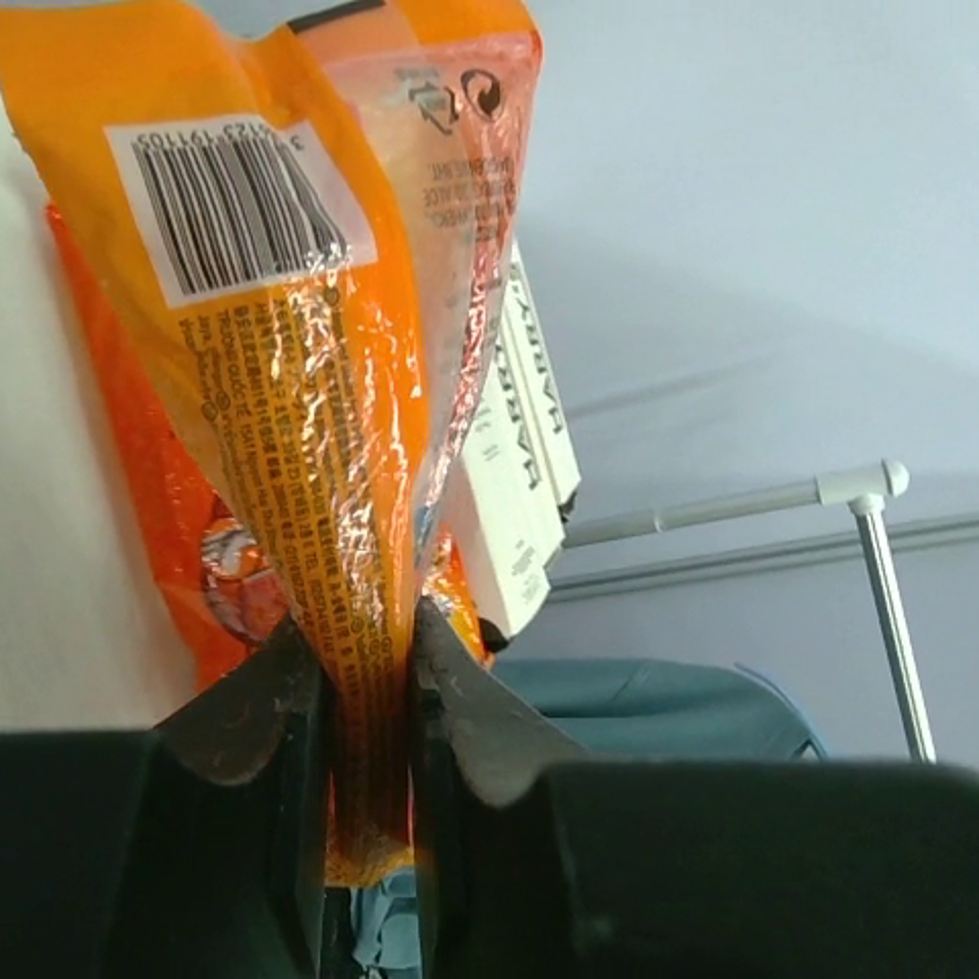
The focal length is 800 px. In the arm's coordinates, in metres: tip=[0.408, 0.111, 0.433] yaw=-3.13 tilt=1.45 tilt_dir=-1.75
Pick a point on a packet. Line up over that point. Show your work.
Packet: at (288, 202)
Going straight down, the gripper lands at: (102, 652)
Gap right in the image ≈ -0.072 m, ignoring height (the point only appears right of the landing spot because of the viewpoint)
Gap up in the image ≈ 0.018 m
Image right, in the arm's axes = (cos(yaw), sin(yaw)) = (cos(-3.13), sin(-3.13)) = (-1.000, -0.012)
Image up, in the arm's axes = (-sin(yaw), cos(yaw)) = (0.012, -1.000)
Move = gap right × image right + gap up × image up = -0.072 × (-1.000, -0.012) + 0.018 × (0.012, -1.000) = (0.072, -0.017) m
Goal = tip + move = (0.408, 0.111) + (0.072, -0.017) = (0.480, 0.094) m
Length of the move = √(0.072² + (-0.017)²) = 0.074 m
Lined up before moving (within 0.02 m)? 0.074 ≥ 0.02, so no
